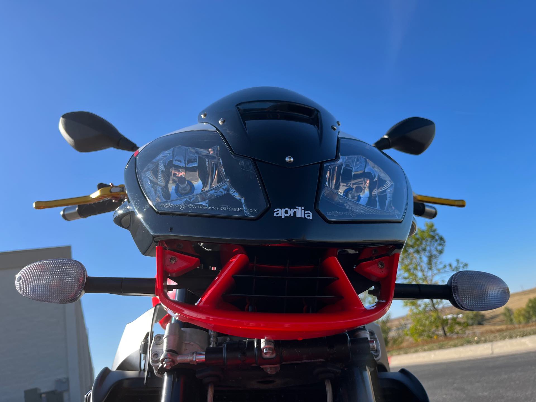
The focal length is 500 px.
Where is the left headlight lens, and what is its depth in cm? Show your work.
Location: (198, 177)
Edge pixels: (136, 158), (265, 196)
Span in pixels = sqrt((265 - 136)^2 + (196 - 158)^2) = 134 px
Physical span ≈ 17.9 cm
Depth = focal length * physical span / span in pixels = 500 * 17.9 / 134 = 66.8 cm
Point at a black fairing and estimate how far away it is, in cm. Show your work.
Location: (270, 179)
Edge pixels: (127, 192), (406, 179)
Span in pixels = sqrt((406 - 127)^2 + (192 - 179)^2) = 279 px
Physical span ≈ 36.9 cm
Depth = focal length * physical span / span in pixels = 500 * 36.9 / 279 = 66.1 cm
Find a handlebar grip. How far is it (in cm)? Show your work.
Location: (89, 209)
Edge pixels: (61, 215), (122, 202)
Span in pixels = sqrt((122 - 61)^2 + (215 - 202)^2) = 62 px
Physical span ≈ 11.6 cm
Depth = focal length * physical span / span in pixels = 500 * 11.6 / 62 = 93.5 cm
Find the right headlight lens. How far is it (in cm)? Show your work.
Location: (362, 185)
Edge pixels: (321, 174), (406, 197)
Span in pixels = sqrt((406 - 321)^2 + (197 - 174)^2) = 88 px
Physical span ≈ 12.4 cm
Depth = focal length * physical span / span in pixels = 500 * 12.4 / 88 = 70.5 cm
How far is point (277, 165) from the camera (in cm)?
66.5
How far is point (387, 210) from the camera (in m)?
0.697
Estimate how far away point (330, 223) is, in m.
0.637
